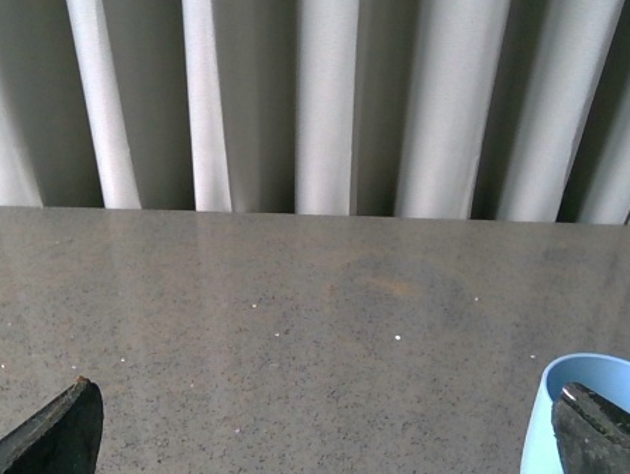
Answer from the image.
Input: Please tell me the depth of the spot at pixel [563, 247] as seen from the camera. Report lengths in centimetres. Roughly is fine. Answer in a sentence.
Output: In this image, the depth of the spot at pixel [563, 247] is roughly 68 centimetres.
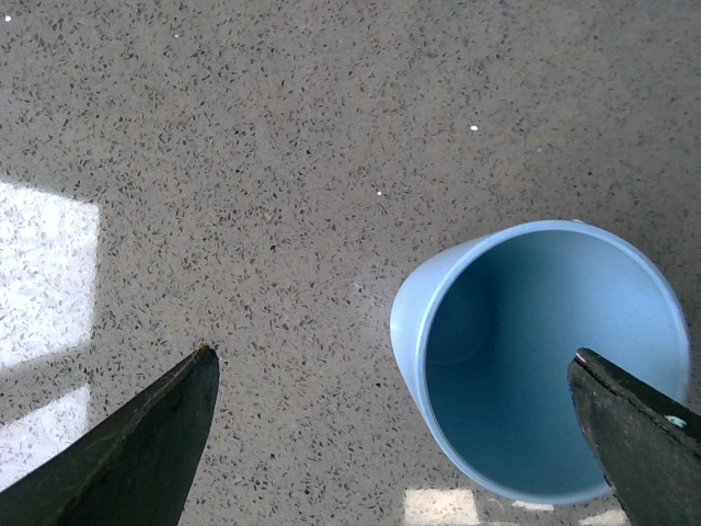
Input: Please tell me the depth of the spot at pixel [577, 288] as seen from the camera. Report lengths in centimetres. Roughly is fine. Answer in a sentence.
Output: In this image, the depth of the spot at pixel [577, 288] is roughly 15 centimetres.
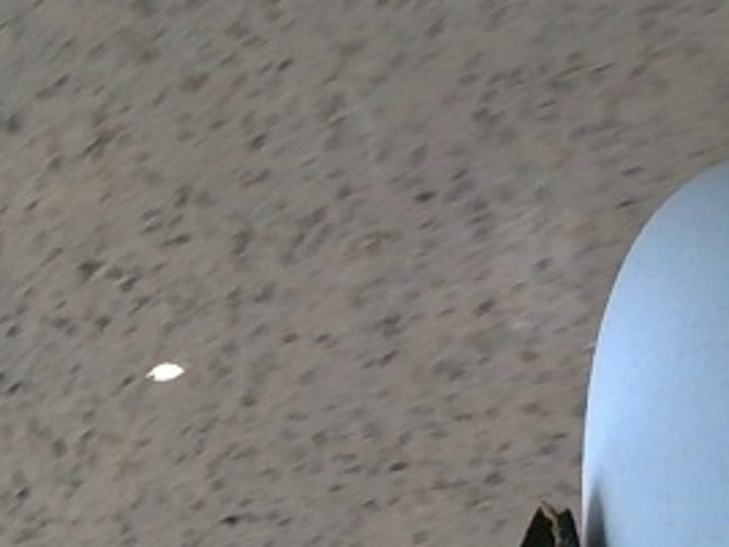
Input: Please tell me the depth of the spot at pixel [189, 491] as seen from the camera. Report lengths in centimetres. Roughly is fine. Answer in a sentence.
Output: In this image, the depth of the spot at pixel [189, 491] is roughly 21 centimetres.
